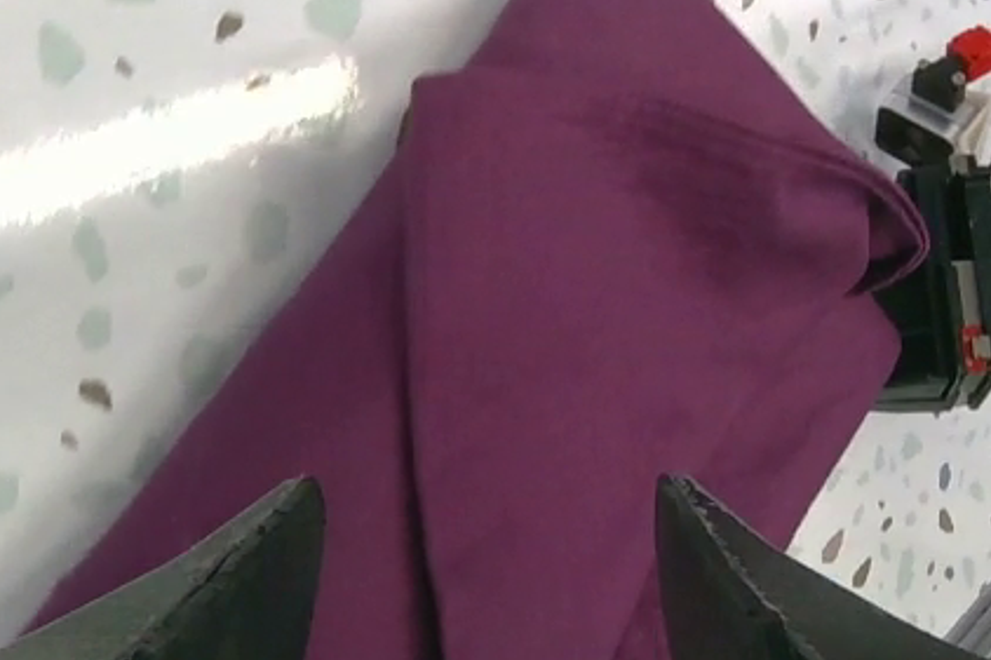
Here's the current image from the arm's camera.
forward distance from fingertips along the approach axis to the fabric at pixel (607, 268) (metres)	0.117
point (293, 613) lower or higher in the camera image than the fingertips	lower
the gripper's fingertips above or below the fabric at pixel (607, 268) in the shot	below
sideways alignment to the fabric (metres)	right: 0.029
